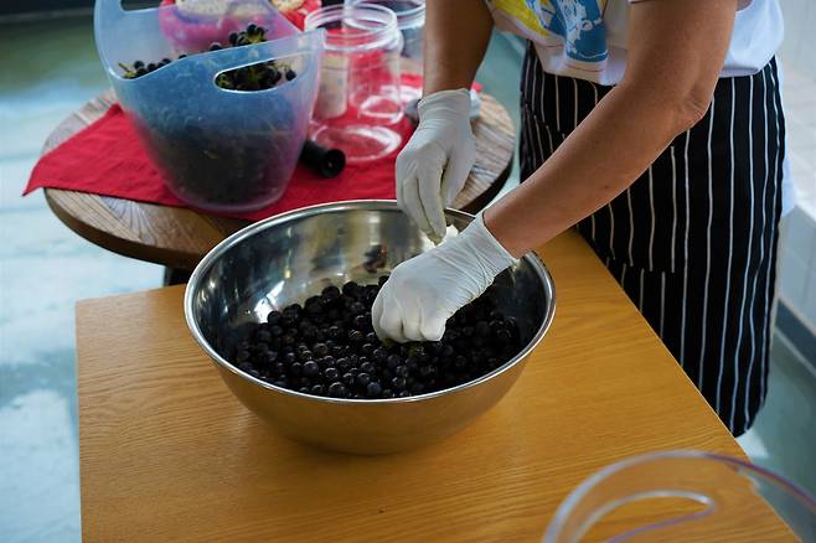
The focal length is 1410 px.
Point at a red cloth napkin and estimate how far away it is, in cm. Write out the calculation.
Pixel: (143, 182)
Endpoints: (39, 164), (392, 179)
Apparent size = √((392 − 39)² + (179 − 164)²) = 353 px
Physical size ≈ 46.6 cm
Depth = focal length × physical size ÷ apparent size = 1410 × 46.6 ÷ 353 = 186.1 cm
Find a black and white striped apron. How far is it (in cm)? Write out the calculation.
Pixel: (691, 226)
Endpoints: (531, 47), (762, 401)
Apparent size = √((762 − 531)² + (401 − 47)²) = 423 px
Physical size ≈ 50.2 cm
Depth = focal length × physical size ÷ apparent size = 1410 × 50.2 ÷ 423 = 167.3 cm
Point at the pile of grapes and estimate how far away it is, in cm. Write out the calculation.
Pixel: (362, 358)
Endpoints: (236, 348), (521, 346)
Apparent size = √((521 − 236)² + (348 − 346)²) = 285 px
Physical size ≈ 28.5 cm
Depth = focal length × physical size ÷ apparent size = 1410 × 28.5 ÷ 285 = 141.0 cm
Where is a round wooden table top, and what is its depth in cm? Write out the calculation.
Pixel: (207, 231)
Endpoints: (58, 216), (512, 156)
Apparent size = √((512 − 58)² + (216 − 156)²) = 458 px
Physical size ≈ 57.5 cm
Depth = focal length × physical size ÷ apparent size = 1410 × 57.5 ÷ 458 = 177.0 cm
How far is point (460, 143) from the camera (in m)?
1.653
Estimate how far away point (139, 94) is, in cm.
171.5
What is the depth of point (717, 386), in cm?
177.1
